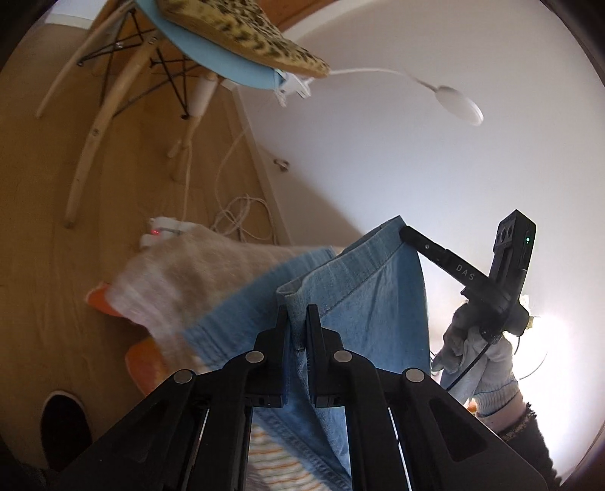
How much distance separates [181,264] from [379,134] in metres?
0.758

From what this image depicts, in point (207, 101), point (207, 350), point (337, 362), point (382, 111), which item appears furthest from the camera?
point (382, 111)

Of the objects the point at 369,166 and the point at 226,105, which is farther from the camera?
the point at 226,105

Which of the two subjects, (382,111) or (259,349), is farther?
(382,111)

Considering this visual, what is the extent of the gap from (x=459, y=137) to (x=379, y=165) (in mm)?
302

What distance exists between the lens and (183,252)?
15.9cm

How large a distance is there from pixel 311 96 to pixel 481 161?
2.287 ft

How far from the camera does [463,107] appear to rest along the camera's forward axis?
0.272 m

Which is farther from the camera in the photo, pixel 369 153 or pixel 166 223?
pixel 369 153

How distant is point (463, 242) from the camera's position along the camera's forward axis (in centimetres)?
56.4

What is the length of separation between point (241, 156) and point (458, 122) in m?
0.844

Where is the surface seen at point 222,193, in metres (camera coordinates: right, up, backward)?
(-0.259, 0.192, -0.746)

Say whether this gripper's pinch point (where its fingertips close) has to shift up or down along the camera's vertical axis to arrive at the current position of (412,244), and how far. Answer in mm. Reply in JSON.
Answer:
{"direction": "up", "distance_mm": 40}

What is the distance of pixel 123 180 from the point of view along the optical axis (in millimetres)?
468

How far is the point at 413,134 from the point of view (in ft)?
2.058

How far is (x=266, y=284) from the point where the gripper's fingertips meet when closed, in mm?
59

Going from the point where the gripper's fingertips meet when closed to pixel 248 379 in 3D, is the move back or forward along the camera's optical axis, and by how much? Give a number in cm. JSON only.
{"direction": "back", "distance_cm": 6.3}

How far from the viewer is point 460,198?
56.3 cm

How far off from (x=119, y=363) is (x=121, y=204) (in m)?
0.369

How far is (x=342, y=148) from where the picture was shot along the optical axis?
75.9 cm

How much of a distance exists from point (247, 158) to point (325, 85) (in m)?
0.461

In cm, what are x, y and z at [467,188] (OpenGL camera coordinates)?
(50.5, 18.4, -54.9)

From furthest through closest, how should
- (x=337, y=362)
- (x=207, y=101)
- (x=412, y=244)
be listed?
(x=207, y=101) > (x=412, y=244) > (x=337, y=362)

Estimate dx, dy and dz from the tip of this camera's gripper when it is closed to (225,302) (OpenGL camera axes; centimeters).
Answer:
(-4.9, -0.1, -1.8)

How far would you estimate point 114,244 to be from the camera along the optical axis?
15.71 inches

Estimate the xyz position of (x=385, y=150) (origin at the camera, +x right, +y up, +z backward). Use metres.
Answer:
(0.286, 0.326, -0.680)

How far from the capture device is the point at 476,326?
18.8 centimetres
